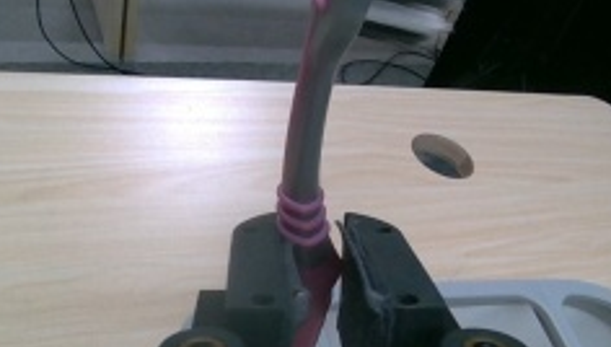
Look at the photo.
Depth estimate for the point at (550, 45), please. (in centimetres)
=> I'd estimate 136.8 centimetres.
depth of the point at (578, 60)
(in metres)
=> 1.298 metres from the camera.
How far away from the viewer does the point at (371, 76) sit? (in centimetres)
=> I'd estimate 198.9 centimetres.
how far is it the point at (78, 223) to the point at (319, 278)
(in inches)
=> roughly 8.5 inches
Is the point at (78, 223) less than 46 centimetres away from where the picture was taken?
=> yes
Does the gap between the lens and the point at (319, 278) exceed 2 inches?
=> yes
